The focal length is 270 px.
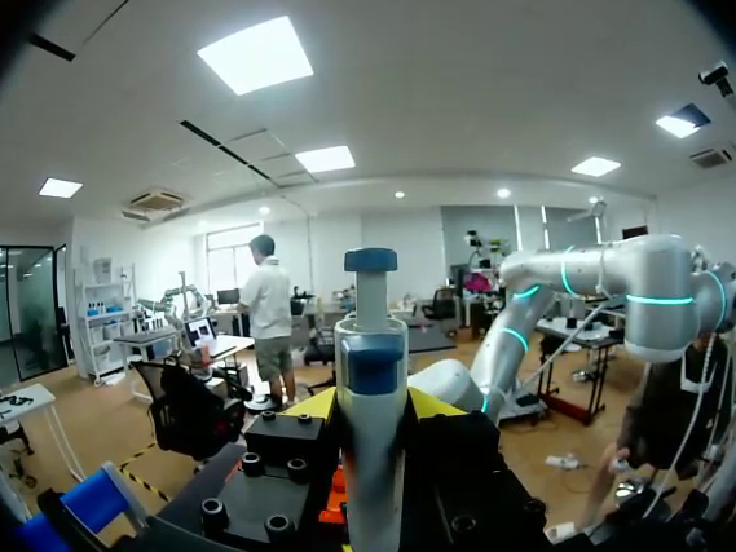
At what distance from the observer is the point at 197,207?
3.832 metres

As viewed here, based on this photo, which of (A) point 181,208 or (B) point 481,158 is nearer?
(B) point 481,158

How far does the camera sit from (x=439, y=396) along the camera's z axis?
39.8cm

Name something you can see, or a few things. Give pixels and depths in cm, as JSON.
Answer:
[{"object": "pipette", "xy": [370, 378], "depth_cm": 8.1}]

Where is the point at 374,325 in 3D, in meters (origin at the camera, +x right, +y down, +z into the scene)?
(0.002, 0.016, 0.089)

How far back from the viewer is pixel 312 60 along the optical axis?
1.338 m

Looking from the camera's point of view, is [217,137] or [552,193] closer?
[217,137]

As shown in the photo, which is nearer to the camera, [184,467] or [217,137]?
[184,467]

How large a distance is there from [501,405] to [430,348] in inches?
53.49

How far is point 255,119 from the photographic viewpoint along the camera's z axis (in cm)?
193.0

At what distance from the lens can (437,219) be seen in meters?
5.224

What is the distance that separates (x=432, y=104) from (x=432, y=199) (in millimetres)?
2826

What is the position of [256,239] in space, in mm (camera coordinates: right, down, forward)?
(-961, -319, 2233)

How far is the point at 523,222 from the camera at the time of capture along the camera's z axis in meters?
5.105

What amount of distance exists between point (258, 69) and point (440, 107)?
150.6 cm

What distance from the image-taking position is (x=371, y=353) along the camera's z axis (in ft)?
0.267

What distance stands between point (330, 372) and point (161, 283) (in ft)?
13.124

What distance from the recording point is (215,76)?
49.27 inches
